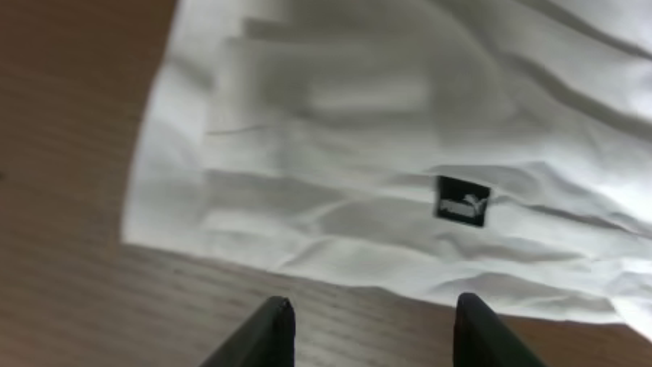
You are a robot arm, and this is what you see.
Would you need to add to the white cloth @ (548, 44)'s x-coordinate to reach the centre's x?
No.
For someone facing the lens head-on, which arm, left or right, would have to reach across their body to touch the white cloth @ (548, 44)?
Right.
